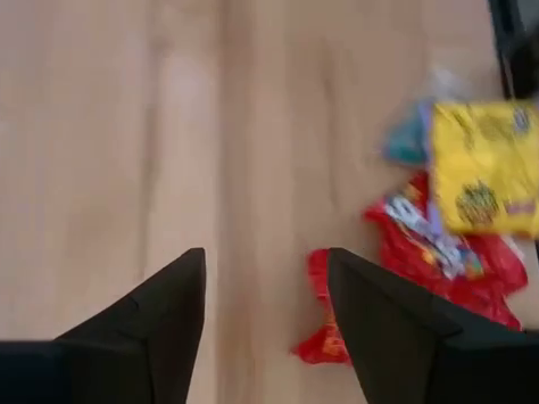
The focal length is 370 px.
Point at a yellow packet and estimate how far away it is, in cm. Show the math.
Position in the image: (491, 137)
Edges: (488, 102), (495, 232)
Apparent size = √((495 - 488)² + (232 - 102)²) = 130 px
Physical size ≈ 7.4 cm
Depth = focal length · physical size / apparent size = 370 · 7.4 / 130 = 21.1 cm
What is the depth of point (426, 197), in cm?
20.8
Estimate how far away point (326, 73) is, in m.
0.24
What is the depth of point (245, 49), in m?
0.25
